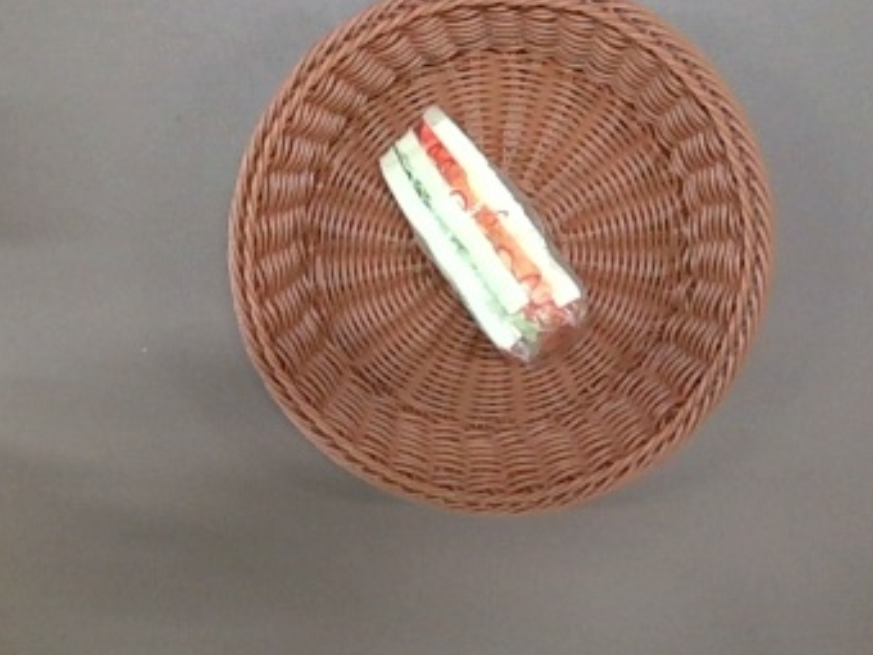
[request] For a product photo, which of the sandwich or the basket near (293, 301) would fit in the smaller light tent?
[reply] the sandwich
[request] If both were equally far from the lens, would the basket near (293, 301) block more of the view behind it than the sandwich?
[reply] yes
